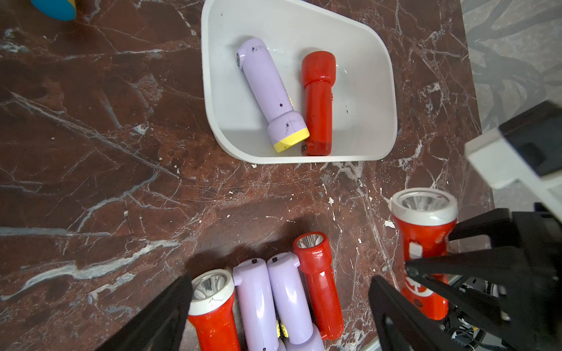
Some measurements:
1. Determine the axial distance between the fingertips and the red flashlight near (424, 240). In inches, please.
2.6 inches more.
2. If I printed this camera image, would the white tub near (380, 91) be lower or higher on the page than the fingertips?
In the camera image, the white tub near (380, 91) appears higher than the fingertips.
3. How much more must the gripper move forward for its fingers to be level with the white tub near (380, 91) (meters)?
That'd be 0.238 meters.
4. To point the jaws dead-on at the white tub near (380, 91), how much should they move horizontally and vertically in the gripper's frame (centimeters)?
Shift 14.4 centimeters right and 6.1 centimeters up.
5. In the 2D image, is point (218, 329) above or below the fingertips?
In the 2D image, point (218, 329) is below the fingertips.
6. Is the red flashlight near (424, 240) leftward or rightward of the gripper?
For the red flashlight near (424, 240), it's right.
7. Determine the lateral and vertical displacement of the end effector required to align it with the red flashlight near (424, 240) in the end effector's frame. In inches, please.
It's 4.9 inches right and 1.4 inches down.
